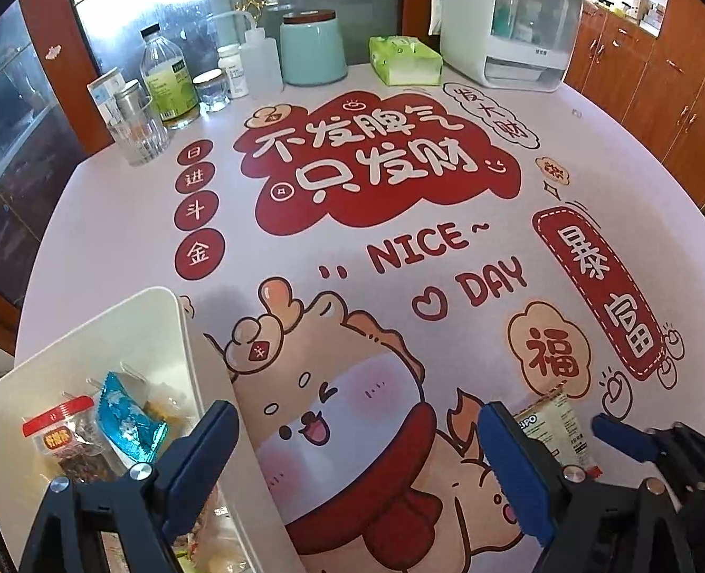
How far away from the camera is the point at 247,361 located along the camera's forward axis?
229mm

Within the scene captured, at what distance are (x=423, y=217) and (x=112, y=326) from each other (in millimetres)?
273

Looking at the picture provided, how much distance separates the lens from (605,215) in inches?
12.25

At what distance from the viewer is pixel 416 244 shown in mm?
283

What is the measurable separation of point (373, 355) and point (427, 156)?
251 millimetres

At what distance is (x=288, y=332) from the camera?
241 millimetres

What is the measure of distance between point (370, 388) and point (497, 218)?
0.212 metres

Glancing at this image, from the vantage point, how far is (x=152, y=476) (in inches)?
2.38

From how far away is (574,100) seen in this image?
509 mm

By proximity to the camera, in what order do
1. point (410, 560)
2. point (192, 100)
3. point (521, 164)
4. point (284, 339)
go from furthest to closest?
point (192, 100) → point (521, 164) → point (284, 339) → point (410, 560)

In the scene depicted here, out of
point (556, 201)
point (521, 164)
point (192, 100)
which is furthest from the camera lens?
point (192, 100)

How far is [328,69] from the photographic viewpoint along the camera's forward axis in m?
0.460

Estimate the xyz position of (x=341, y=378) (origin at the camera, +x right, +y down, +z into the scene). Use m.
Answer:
(-0.008, 0.064, 0.221)

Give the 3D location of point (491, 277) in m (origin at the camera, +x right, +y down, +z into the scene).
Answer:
(0.120, -0.010, 0.263)

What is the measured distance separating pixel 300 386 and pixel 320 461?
5.5cm

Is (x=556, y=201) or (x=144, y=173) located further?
(x=144, y=173)

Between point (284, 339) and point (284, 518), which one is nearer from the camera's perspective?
point (284, 518)

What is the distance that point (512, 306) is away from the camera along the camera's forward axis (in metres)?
0.248

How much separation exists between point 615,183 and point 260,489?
564mm

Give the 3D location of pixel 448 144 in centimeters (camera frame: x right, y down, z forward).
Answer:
(11.9, -18.2, 37.1)

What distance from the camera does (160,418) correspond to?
0.184 metres

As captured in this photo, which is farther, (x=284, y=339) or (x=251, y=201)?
(x=251, y=201)

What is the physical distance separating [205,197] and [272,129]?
146mm
